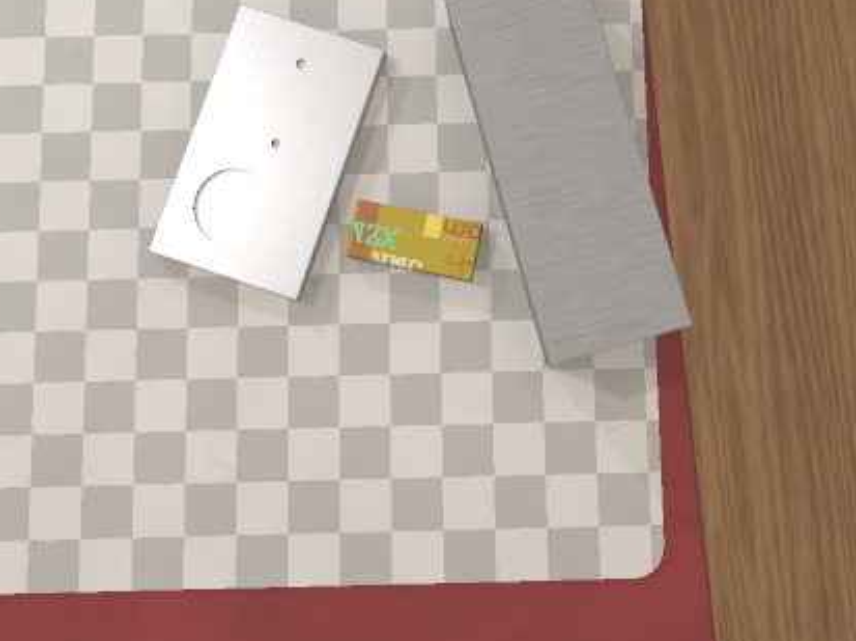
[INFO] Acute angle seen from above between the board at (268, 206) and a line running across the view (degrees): 72
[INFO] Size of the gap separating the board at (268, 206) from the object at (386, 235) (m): 0.014
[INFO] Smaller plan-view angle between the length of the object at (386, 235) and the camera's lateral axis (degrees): 12
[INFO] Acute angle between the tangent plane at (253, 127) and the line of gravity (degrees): 90
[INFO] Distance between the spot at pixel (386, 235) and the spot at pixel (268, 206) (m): 0.069
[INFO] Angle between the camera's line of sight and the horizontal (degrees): 85
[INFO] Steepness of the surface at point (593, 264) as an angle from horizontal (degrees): 0
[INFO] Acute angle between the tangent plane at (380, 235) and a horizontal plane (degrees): 0
